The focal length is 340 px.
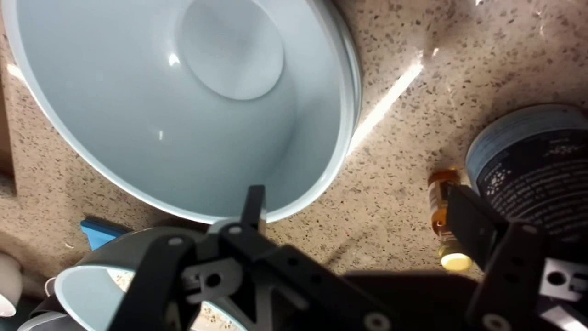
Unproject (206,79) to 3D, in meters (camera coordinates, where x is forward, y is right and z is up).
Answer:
(0.262, -0.070, 0.068)

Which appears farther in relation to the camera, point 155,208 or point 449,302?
point 155,208

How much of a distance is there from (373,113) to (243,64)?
10.3 centimetres

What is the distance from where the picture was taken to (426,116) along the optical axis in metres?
0.24

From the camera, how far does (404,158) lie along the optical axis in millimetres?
268

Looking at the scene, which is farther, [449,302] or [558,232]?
[558,232]

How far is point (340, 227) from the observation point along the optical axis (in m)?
0.33

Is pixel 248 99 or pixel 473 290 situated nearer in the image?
pixel 473 290

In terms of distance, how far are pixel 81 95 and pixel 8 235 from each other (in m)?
0.41

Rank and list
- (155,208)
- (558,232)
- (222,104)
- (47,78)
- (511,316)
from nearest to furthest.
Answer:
(511,316) < (558,232) < (47,78) < (222,104) < (155,208)

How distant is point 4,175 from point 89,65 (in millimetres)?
279

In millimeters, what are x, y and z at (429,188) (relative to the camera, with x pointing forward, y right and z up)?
(269, 106, -18)

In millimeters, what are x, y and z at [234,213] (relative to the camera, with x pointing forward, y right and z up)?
(233, -43, -33)

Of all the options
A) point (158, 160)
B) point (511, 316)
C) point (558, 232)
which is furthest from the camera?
point (158, 160)

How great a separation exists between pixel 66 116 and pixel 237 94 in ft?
0.38

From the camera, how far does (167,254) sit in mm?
101

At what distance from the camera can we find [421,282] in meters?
0.09

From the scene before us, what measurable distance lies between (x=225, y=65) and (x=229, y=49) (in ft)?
0.04

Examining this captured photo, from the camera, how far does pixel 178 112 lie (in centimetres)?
28.1

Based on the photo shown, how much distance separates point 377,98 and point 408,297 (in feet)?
0.59

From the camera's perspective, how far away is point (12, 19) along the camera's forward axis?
18.8 cm

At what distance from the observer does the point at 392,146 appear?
264mm

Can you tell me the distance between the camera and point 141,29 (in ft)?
0.81
